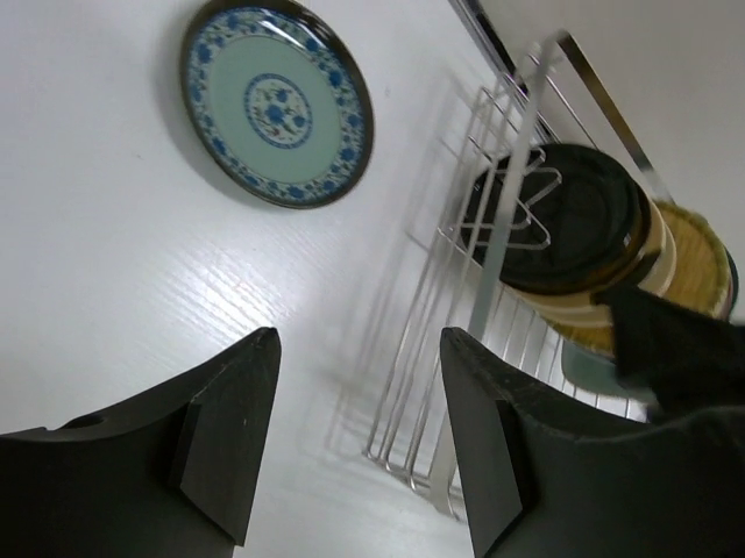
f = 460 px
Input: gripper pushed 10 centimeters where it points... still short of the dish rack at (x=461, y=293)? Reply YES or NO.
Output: YES
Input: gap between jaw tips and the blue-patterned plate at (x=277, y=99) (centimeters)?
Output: 23.5
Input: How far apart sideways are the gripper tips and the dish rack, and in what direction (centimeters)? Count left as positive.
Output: -8.9
